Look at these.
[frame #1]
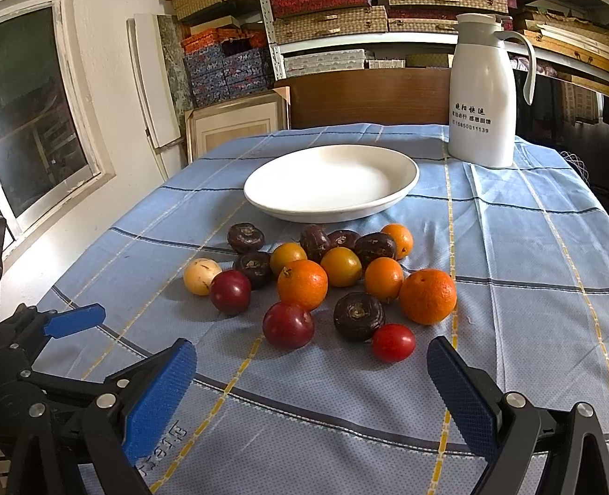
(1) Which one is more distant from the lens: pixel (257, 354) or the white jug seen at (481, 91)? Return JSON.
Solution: {"value": "white jug seen at (481, 91)"}
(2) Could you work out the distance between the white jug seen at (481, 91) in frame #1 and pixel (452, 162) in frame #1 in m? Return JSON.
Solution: {"value_m": 0.153}
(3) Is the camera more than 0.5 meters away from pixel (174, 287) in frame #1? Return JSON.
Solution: {"value": false}
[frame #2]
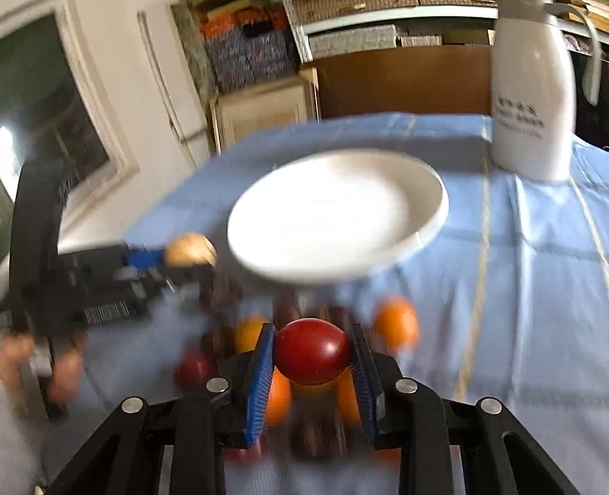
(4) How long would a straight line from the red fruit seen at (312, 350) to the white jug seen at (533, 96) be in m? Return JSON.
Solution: {"value_m": 0.408}
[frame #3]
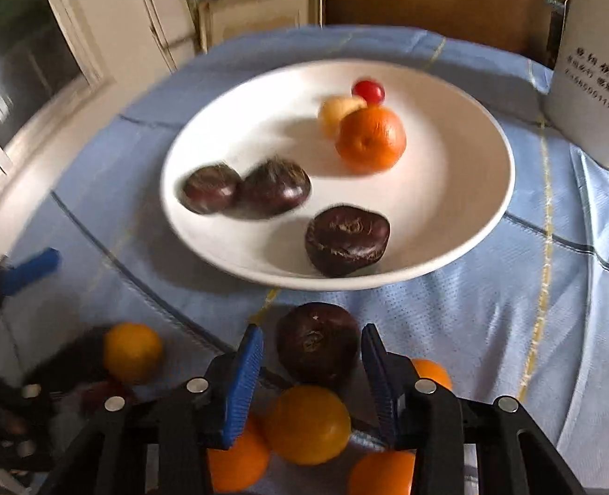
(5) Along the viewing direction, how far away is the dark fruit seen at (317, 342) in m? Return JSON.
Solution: {"value_m": 0.128}
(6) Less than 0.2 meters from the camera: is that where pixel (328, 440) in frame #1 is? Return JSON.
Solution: {"value": true}
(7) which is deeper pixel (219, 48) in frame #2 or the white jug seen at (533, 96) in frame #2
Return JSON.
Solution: {"value": "pixel (219, 48) in frame #2"}
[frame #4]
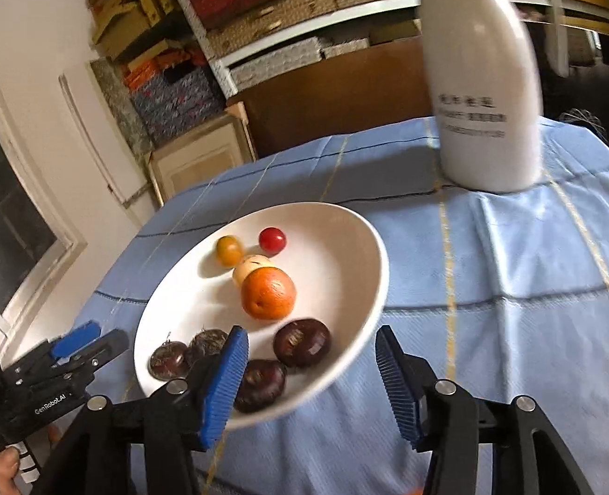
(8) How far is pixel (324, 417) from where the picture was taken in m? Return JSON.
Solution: {"value_m": 0.170}
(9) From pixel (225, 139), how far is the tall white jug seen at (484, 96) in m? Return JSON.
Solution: {"value_m": 1.120}
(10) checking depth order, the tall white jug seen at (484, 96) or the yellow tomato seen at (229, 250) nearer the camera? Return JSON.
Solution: {"value": "tall white jug"}
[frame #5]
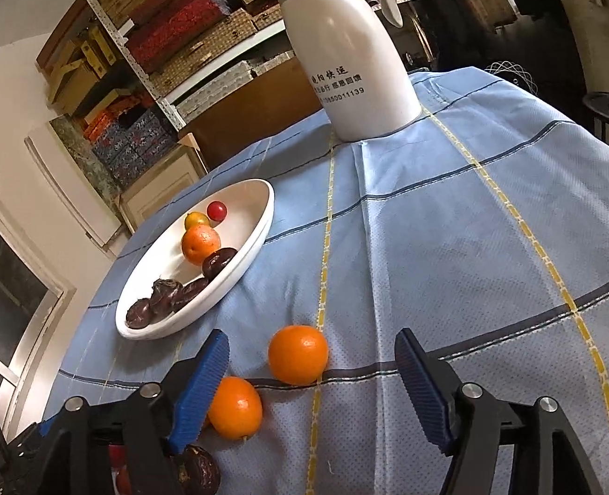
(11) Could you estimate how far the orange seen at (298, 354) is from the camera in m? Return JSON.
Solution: {"value_m": 0.152}
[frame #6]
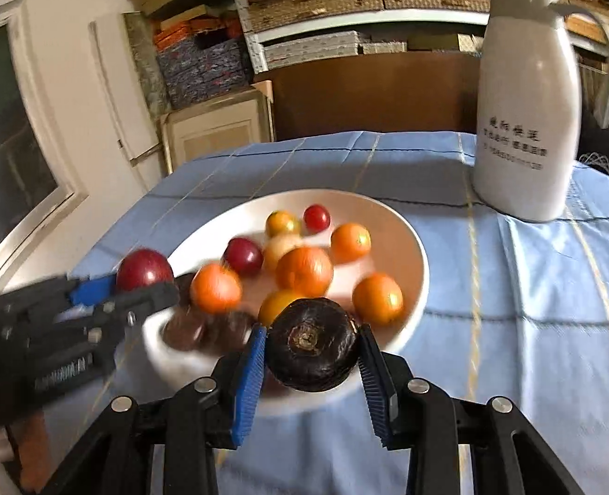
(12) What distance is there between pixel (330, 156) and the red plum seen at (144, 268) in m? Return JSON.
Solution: {"value_m": 0.410}
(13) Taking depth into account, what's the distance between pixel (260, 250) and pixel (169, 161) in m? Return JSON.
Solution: {"value_m": 1.362}
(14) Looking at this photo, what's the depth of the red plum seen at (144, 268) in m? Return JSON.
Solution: {"value_m": 0.153}
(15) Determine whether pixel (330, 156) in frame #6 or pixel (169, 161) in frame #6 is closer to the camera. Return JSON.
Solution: {"value": "pixel (330, 156) in frame #6"}
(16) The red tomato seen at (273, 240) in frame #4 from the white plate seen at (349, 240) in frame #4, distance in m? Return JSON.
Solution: {"value_m": 0.085}
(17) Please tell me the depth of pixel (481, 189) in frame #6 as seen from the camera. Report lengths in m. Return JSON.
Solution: {"value_m": 0.313}
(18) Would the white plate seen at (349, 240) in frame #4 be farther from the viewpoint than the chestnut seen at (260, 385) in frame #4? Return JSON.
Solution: {"value": true}
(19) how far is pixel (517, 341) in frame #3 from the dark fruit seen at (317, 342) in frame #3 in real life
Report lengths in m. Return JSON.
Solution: {"value_m": 0.115}
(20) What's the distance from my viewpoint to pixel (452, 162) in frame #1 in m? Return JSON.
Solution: {"value_m": 0.470}
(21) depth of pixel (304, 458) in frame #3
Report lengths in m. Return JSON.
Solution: {"value_m": 0.093}
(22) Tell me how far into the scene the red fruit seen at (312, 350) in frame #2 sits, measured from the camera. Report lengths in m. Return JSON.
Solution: {"value_m": 0.111}
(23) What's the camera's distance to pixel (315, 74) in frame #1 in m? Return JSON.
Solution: {"value_m": 1.194}
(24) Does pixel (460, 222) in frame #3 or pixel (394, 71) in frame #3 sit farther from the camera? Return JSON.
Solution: {"value": "pixel (394, 71) in frame #3"}
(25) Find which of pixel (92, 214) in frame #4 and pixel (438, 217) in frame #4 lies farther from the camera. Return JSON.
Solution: {"value": "pixel (92, 214) in frame #4"}
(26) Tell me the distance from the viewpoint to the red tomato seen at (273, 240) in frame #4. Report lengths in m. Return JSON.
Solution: {"value_m": 0.308}
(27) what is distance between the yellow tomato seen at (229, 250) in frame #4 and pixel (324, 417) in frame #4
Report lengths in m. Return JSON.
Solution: {"value_m": 0.209}
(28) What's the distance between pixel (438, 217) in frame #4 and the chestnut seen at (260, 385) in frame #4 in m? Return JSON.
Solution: {"value_m": 0.234}
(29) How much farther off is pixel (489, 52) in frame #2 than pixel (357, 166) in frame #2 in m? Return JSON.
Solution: {"value_m": 0.325}
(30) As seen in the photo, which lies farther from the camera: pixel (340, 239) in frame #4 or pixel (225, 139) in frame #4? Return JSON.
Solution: {"value": "pixel (225, 139) in frame #4"}
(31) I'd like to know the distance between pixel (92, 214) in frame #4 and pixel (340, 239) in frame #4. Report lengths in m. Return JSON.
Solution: {"value_m": 1.370}
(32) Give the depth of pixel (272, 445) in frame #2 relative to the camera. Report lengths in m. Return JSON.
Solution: {"value_m": 0.171}
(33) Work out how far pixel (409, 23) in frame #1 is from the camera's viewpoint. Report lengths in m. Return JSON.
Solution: {"value_m": 0.904}
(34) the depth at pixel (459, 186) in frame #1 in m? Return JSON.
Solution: {"value_m": 0.395}
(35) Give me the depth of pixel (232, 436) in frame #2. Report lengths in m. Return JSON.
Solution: {"value_m": 0.065}
